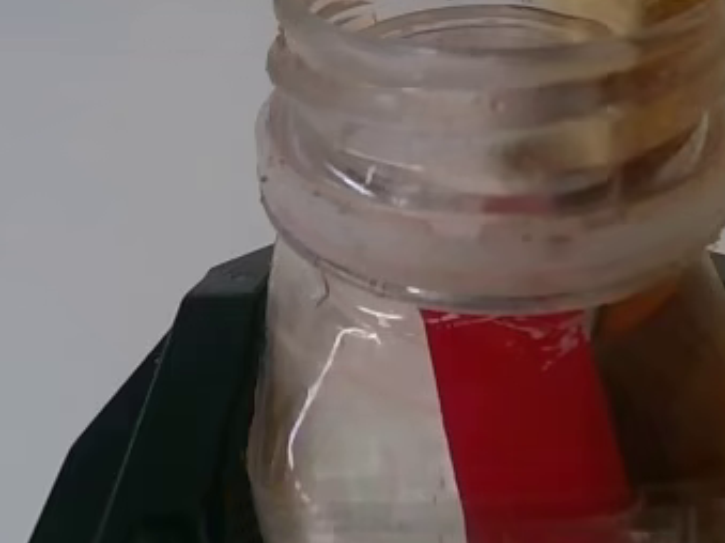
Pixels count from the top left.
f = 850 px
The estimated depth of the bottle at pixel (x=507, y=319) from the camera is 64 mm.
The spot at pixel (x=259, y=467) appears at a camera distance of 69 mm.
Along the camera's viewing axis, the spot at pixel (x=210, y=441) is 66 mm out.
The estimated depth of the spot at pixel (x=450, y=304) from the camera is 64 mm.
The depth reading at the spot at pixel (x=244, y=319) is 74 mm.
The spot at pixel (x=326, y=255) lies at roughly 67 mm from the camera.
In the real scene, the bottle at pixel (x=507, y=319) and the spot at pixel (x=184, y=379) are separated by 26 mm, point to point.
